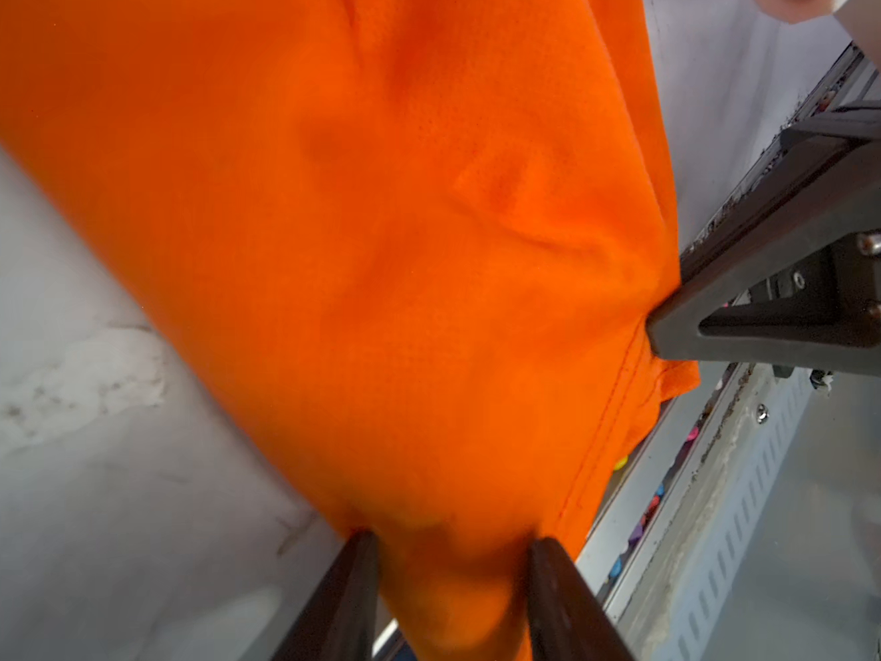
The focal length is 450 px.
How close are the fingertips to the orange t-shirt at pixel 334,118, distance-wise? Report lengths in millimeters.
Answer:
85 millimeters.
